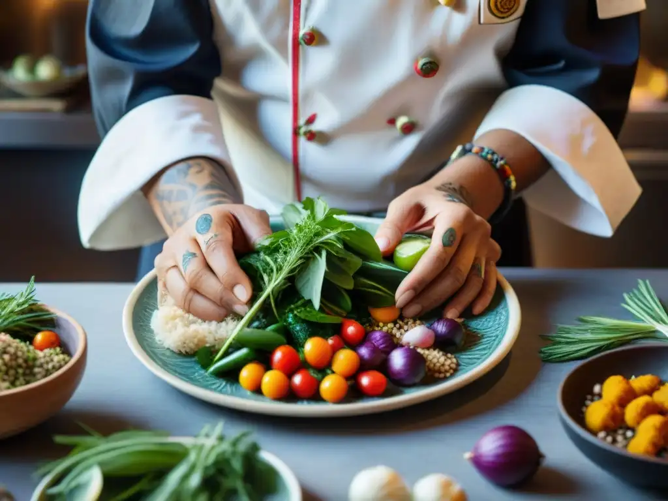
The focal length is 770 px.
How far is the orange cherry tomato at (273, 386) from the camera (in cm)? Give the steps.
Edge pixels: (275, 369), (275, 400)
Actual size ≈ 3.5 cm
Size in pixels = 400 − 369 = 31 px
Depth = focal length × actual size ÷ size in pixels = 770 × 3.5 ÷ 31 = 86.9 cm
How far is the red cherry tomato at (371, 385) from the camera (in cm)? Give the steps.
Edge pixels: (356, 382), (387, 382)
Actual size ≈ 3.6 cm
Size in pixels = 387 − 356 = 31 px
Depth = focal length × actual size ÷ size in pixels = 770 × 3.6 ÷ 31 = 89.4 cm
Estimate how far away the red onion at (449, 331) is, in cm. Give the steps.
Edge pixels: (430, 328), (463, 328)
Actual size ≈ 4.3 cm
Size in pixels = 463 − 430 = 33 px
Depth = focal length × actual size ÷ size in pixels = 770 × 4.3 ÷ 33 = 100.3 cm
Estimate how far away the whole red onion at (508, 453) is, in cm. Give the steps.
Edge pixels: (485, 433), (531, 478)
Actual size ≈ 6.2 cm
Size in pixels = √((531 − 485)² + (478 − 433)²) = 64 px
Depth = focal length × actual size ÷ size in pixels = 770 × 6.2 ÷ 64 = 74.6 cm
